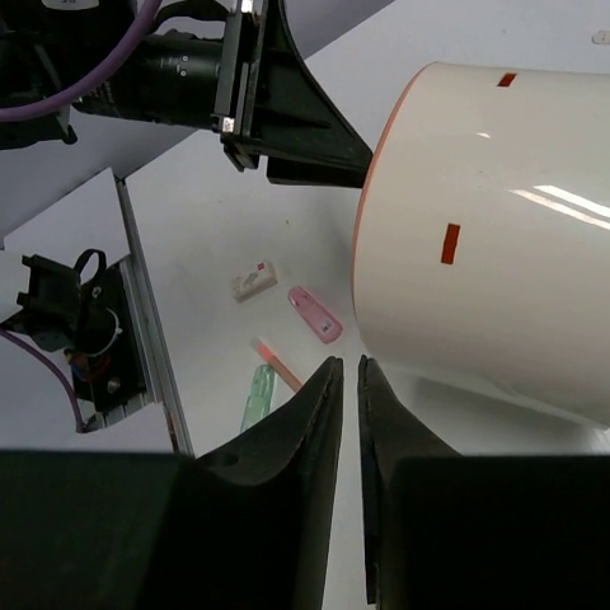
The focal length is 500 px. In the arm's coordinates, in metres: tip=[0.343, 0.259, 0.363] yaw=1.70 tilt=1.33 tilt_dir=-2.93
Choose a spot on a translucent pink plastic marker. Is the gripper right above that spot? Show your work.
Translucent pink plastic marker: pixel (323, 323)
Spot straight below the gripper: (482, 483)
Error right in the picture: about -0.162 m
Error up in the picture: about 0.173 m
Picture right, in the arm's axes = (cos(yaw), sin(yaw)) = (cos(1.70), sin(1.70)) = (-0.129, 0.992)
Picture up, in the arm's axes = (-sin(yaw), cos(yaw)) = (-0.992, -0.129)
Move = error right * picture right + error up * picture up = -0.162 * (-0.129, 0.992) + 0.173 * (-0.992, -0.129) = (-0.151, -0.183) m
New position = tip + move = (0.343, 0.259) + (-0.151, -0.183) = (0.192, 0.076) m
Length of the move = sqrt((-0.151)^2 + (-0.183)^2) = 0.237 m
Lined up (within 0.02 m)? 0.237 >= 0.02, so no
